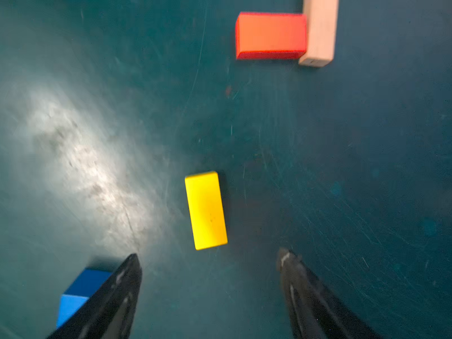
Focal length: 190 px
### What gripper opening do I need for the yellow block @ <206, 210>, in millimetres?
30 mm

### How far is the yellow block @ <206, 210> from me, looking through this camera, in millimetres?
168 mm

